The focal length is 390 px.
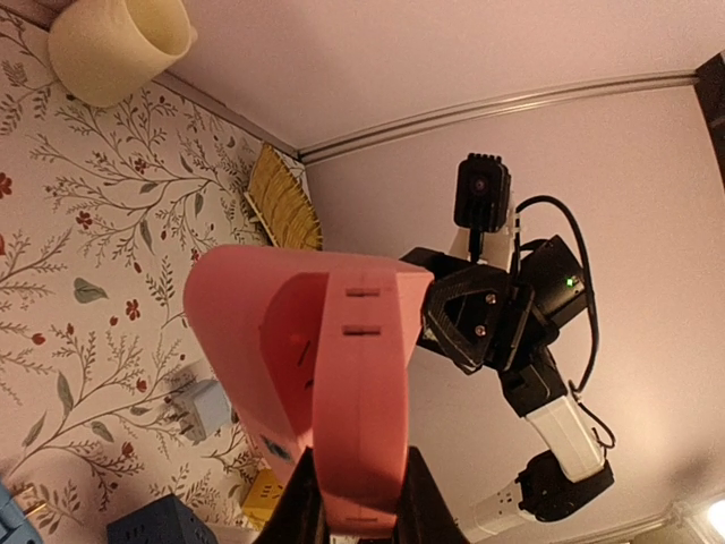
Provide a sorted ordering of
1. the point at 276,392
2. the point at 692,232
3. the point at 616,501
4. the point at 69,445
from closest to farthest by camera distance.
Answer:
the point at 276,392, the point at 69,445, the point at 692,232, the point at 616,501

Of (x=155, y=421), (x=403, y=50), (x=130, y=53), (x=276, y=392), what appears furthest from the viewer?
(x=403, y=50)

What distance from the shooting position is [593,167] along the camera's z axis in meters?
0.68

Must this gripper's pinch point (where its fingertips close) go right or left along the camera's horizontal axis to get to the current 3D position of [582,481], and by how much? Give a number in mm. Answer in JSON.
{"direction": "right", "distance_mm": 287}

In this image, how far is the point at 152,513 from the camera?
7.52 inches

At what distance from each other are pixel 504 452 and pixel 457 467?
0.359ft

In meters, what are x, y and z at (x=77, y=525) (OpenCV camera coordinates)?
(-0.180, 0.165, 0.163)

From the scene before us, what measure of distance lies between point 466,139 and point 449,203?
137 millimetres

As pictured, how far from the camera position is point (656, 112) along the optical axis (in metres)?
0.63

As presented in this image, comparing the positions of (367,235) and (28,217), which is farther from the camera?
(367,235)

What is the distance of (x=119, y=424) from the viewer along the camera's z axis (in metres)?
0.23

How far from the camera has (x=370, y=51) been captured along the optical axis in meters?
0.46

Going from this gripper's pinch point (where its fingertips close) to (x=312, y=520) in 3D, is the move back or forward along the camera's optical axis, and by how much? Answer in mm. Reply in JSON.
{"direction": "back", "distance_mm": 34}

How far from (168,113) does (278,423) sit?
1.212 ft

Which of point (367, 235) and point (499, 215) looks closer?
point (499, 215)

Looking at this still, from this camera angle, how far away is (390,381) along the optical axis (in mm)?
67

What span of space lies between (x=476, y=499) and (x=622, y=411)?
15.06 inches

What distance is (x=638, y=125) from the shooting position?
64.1 cm

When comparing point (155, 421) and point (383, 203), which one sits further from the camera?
point (383, 203)

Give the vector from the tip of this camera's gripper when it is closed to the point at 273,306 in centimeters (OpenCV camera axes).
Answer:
(-2.3, -4.2, 0.5)

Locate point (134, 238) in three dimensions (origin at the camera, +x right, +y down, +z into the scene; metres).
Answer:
(-0.190, -0.024, 0.288)

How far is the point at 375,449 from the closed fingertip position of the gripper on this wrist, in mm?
37

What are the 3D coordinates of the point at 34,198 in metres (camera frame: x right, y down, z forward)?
(-0.218, -0.046, 0.194)

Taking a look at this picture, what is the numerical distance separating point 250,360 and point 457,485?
2.761 feet

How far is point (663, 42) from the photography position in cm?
45.9

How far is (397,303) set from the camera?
8.2 centimetres

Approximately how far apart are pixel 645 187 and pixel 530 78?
1.106 feet
